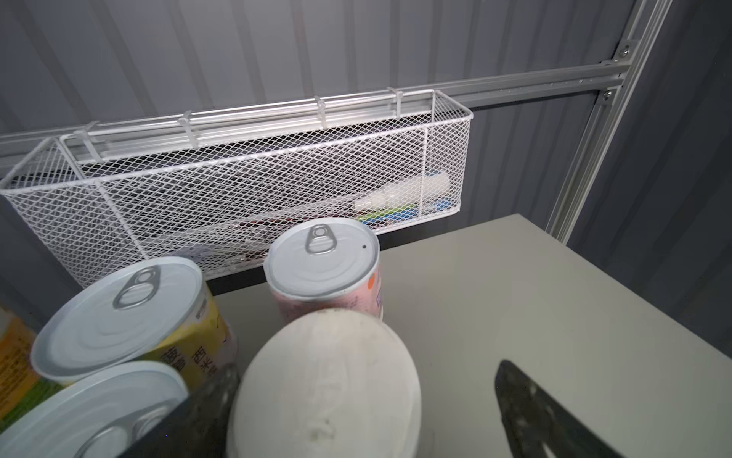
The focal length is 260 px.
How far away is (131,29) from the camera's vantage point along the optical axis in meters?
0.237

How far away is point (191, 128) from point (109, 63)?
0.082 m

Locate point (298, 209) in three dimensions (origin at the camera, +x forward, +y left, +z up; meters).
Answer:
(0.249, 0.066, 0.018)

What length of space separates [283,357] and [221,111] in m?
0.277

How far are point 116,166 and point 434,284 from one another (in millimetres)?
332

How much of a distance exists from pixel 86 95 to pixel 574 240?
85.3 cm

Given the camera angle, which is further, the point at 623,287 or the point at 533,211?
the point at 533,211

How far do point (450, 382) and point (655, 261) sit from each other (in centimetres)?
57.2

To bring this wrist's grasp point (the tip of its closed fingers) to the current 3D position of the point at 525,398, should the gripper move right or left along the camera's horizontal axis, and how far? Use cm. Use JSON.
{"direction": "right", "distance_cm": 4.9}

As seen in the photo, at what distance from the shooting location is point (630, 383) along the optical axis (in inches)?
5.93

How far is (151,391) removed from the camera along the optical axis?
4.18 inches

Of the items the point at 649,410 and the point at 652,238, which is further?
the point at 652,238

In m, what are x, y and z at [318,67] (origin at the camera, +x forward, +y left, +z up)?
(0.302, 0.056, 0.177)

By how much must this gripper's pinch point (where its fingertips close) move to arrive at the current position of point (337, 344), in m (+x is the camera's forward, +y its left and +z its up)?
(0.007, 0.011, 0.009)

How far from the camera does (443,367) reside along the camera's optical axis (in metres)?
0.166

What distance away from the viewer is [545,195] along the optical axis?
0.564 meters

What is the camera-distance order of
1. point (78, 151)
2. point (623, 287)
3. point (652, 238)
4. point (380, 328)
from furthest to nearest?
point (652, 238)
point (78, 151)
point (623, 287)
point (380, 328)

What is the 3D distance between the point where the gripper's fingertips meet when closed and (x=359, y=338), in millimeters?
13

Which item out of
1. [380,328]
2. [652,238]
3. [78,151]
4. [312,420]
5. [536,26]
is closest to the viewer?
[312,420]

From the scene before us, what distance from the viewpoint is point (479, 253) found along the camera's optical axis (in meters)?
0.248

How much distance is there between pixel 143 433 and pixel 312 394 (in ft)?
0.221

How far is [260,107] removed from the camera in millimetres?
291

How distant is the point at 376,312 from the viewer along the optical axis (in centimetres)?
17.9

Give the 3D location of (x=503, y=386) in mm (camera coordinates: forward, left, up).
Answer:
(89, -48, -51)

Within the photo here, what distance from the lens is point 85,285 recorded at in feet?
0.702

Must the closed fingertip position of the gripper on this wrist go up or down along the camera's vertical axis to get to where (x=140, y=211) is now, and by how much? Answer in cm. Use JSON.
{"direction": "up", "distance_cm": 6.4}
